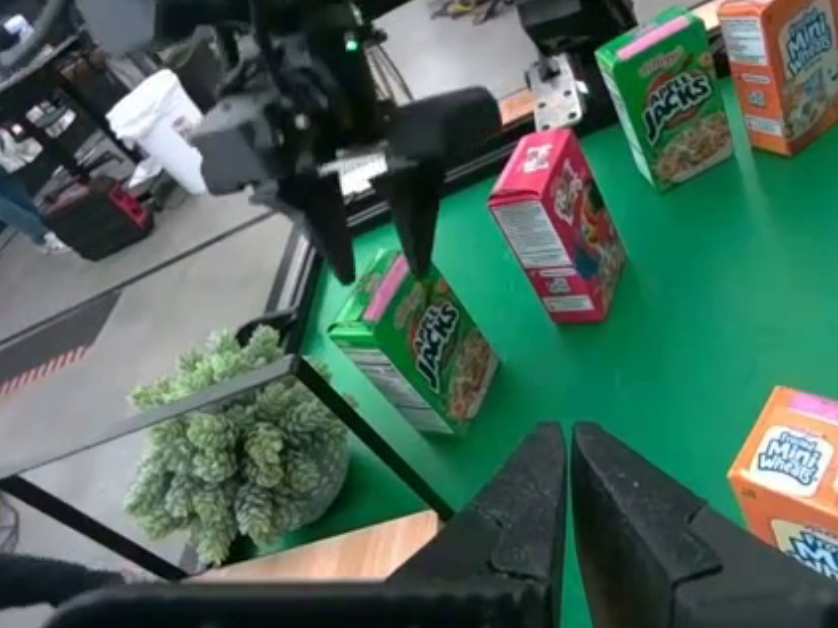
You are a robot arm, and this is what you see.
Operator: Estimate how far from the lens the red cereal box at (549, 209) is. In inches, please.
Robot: 15.9 inches.
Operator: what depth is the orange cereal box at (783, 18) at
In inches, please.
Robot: 17.1 inches.
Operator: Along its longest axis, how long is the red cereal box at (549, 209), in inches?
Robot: 5.3 inches.
